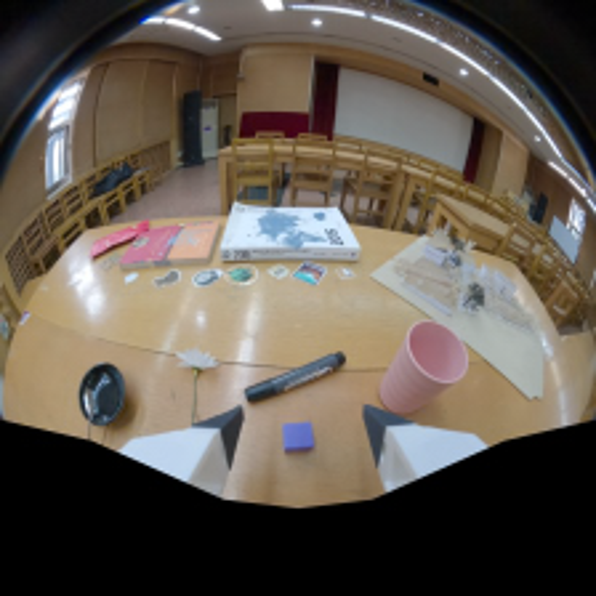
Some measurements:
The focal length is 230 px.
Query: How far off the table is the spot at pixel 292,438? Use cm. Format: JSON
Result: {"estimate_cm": 2.8}
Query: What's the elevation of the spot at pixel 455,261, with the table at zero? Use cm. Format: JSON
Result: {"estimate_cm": 3.5}
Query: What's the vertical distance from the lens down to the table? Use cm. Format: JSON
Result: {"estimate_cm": 27.0}
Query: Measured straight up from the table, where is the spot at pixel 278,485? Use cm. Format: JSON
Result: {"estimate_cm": 0.0}
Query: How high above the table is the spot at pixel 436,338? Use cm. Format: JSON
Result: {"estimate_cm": 8.3}
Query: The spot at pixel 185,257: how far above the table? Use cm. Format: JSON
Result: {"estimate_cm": 1.5}
